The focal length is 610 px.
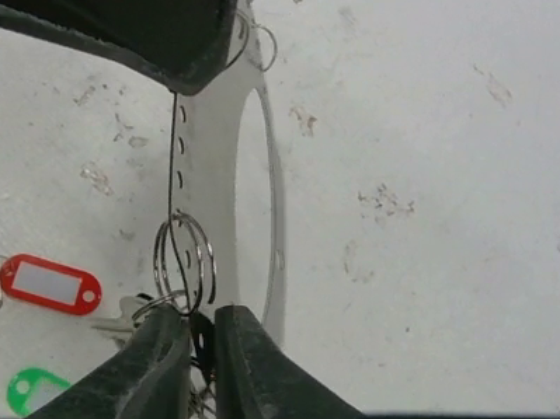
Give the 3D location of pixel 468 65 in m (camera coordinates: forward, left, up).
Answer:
(0.454, -0.132, 0.102)

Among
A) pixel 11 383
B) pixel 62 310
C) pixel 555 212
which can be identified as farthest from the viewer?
pixel 555 212

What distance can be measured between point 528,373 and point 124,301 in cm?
23.9

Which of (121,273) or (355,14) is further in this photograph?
(355,14)

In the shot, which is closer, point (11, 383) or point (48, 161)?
point (11, 383)

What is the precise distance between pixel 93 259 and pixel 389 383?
0.557 ft

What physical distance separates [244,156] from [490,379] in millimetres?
189

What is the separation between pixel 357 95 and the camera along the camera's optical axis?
1.324ft

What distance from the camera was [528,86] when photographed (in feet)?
1.543

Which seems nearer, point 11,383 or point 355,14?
point 11,383

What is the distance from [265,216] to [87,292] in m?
0.108

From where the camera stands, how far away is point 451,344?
35.6cm

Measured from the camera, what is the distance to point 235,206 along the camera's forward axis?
0.338 meters

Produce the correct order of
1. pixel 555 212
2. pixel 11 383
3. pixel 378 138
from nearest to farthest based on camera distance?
pixel 11 383 < pixel 378 138 < pixel 555 212

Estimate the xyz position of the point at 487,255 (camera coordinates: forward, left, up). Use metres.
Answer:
(0.392, -0.127, -0.029)

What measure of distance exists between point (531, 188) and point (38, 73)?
0.323 metres

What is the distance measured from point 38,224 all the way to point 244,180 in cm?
11.6

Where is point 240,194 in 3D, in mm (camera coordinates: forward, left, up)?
(342, 23, 8)

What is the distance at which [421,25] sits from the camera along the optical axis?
0.453 m

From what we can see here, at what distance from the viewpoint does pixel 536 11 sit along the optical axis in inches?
20.07

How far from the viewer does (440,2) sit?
1.543 ft

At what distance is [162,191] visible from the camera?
32.5 cm

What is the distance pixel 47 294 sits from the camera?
0.913 feet
